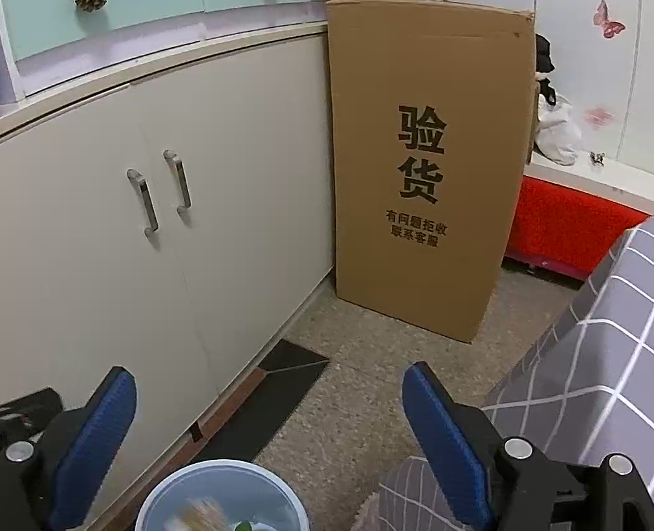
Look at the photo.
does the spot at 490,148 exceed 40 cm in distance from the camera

yep

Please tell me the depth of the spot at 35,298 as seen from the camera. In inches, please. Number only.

15.6

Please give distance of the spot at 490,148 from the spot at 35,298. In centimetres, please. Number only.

84.4

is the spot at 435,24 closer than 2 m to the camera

yep

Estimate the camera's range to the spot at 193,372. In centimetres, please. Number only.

74.0

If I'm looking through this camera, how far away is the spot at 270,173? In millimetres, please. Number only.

778

